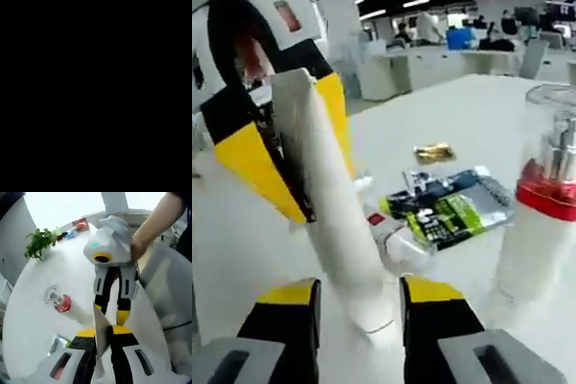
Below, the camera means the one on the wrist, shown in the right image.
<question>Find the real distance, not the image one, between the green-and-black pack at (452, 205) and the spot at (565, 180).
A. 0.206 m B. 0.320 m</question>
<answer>A. 0.206 m</answer>
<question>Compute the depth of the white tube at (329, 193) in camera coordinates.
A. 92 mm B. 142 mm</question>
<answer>A. 92 mm</answer>
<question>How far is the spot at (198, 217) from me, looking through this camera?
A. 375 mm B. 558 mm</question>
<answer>A. 375 mm</answer>
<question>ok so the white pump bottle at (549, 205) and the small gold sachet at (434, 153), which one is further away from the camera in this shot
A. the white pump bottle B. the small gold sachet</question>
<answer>B. the small gold sachet</answer>
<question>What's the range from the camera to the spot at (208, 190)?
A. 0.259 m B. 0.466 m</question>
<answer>B. 0.466 m</answer>
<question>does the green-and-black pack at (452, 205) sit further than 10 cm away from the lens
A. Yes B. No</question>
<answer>A. Yes</answer>
